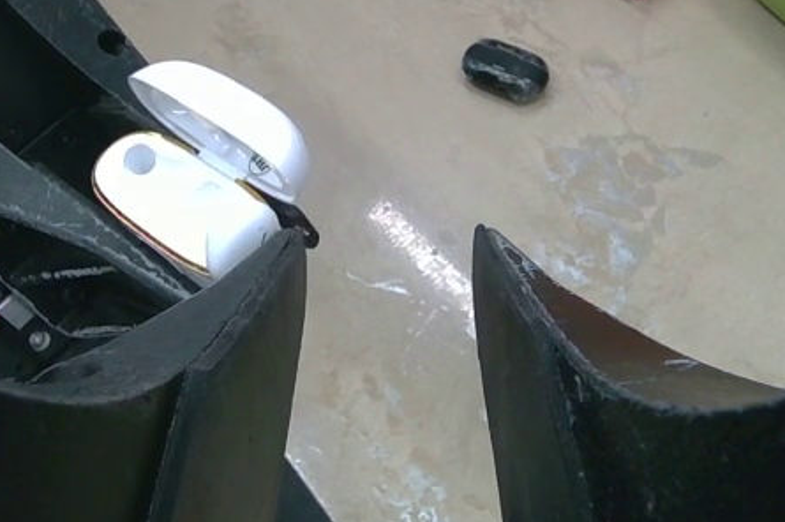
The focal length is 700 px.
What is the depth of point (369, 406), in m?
0.428
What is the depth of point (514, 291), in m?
0.103
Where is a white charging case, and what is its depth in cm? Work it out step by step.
Position in the image: (189, 184)
Edges: (147, 239), (248, 88)
Apparent size = sqrt((248 - 147)**2 + (239 - 88)**2) = 182 px
Real size ~ 4.1 cm
Depth = focal length * real size / apparent size = 700 * 4.1 / 182 = 15.8 cm
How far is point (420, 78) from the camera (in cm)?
54.8
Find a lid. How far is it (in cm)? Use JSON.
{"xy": [240, 134], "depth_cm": 15.1}
